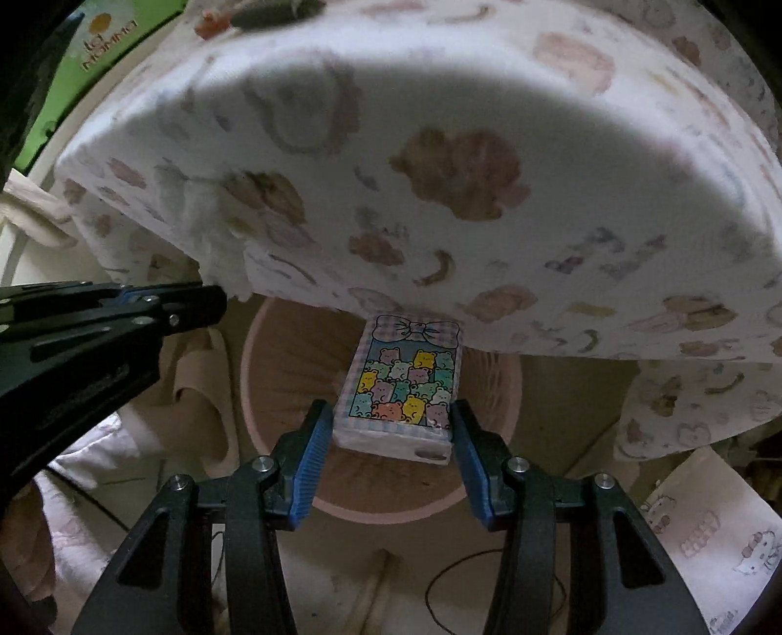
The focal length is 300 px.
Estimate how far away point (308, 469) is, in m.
0.084
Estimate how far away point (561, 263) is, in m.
0.079
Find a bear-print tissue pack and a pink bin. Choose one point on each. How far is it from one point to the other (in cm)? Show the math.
Bear-print tissue pack: pixel (402, 385), depth ≈ 13.2 cm
Pink bin: pixel (391, 491), depth ≈ 24.8 cm
Gap in the image plane ≈ 12.4 cm
Depth gap = 24.8 - 13.2 = 11.6 cm
Distance = √(gap in the image plane² + depth gap²) = √(12.4² + 11.6²) = 17.0 cm
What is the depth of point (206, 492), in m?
0.065
